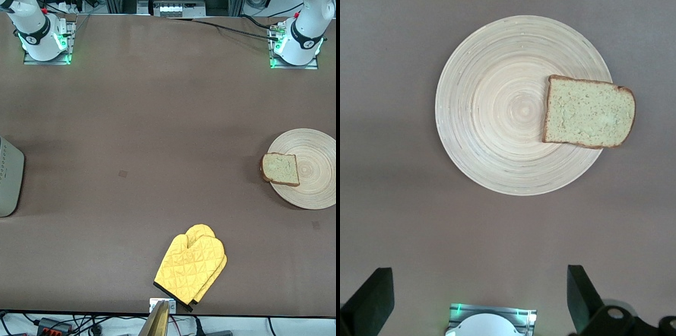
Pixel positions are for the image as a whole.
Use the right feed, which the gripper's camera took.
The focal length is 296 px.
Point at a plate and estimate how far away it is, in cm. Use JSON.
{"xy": [506, 112], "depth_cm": 52.6}
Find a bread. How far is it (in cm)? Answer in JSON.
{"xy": [587, 114], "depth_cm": 48.5}
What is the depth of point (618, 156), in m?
0.557
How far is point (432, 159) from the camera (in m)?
0.563
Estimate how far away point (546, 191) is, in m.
0.538
